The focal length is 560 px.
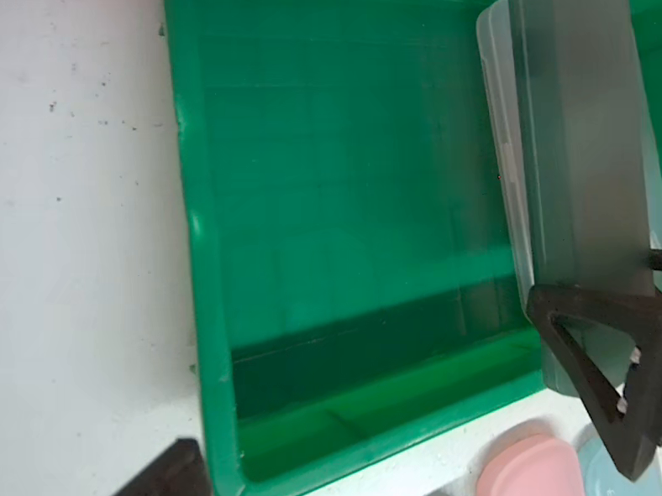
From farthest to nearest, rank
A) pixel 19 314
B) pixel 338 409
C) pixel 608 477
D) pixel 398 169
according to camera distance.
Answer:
1. pixel 608 477
2. pixel 398 169
3. pixel 338 409
4. pixel 19 314

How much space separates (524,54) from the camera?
0.249m

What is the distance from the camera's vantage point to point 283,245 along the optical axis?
12.35 inches

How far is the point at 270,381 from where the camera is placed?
1.019 feet

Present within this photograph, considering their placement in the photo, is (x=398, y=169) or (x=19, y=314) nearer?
(x=19, y=314)

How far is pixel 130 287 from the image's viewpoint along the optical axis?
0.963 ft

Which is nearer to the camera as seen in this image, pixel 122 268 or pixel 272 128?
pixel 122 268

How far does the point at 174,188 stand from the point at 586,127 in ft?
0.664

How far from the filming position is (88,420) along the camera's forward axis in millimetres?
288

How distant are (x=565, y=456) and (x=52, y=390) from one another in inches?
11.19

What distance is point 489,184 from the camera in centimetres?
36.1

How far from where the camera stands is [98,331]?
289 mm

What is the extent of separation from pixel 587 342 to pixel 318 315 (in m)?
0.140

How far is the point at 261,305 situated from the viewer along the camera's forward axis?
310 mm

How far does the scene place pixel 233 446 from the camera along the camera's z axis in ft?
0.808

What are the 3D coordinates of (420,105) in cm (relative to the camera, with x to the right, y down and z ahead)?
(5.6, -8.4, 34.4)

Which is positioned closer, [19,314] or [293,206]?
[19,314]

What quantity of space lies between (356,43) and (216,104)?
87 mm

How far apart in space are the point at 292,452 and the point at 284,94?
166mm

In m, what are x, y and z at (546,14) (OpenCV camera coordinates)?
(0.101, -0.103, 0.242)

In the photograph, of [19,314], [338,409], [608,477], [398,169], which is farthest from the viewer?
[608,477]

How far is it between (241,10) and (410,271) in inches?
6.50

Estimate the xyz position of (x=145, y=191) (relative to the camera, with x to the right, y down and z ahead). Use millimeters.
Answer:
(-83, -27, 296)
